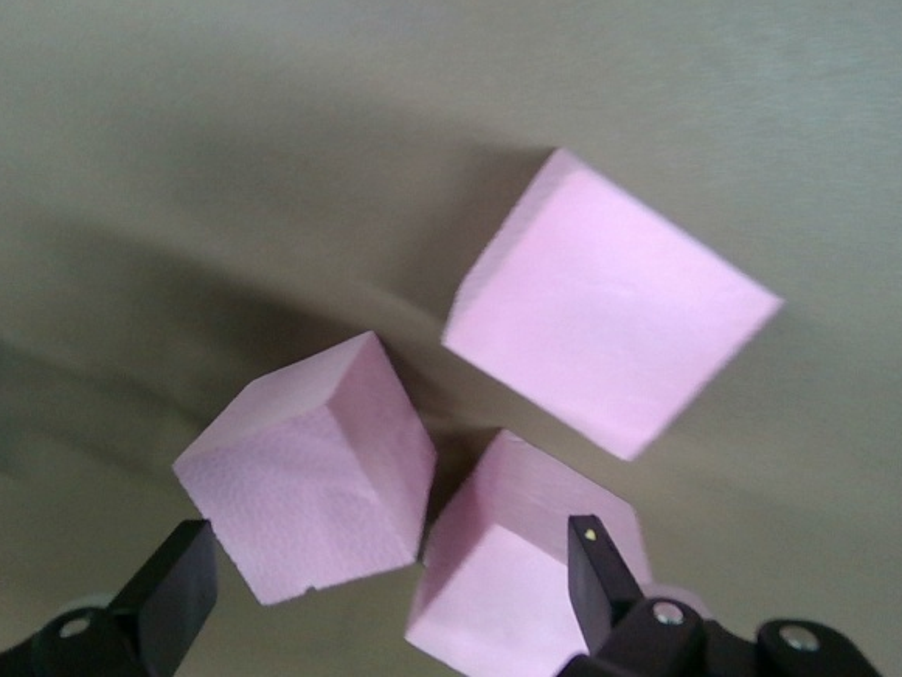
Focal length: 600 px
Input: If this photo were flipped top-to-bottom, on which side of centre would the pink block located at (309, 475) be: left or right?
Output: left
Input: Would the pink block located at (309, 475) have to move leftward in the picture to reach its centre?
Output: no
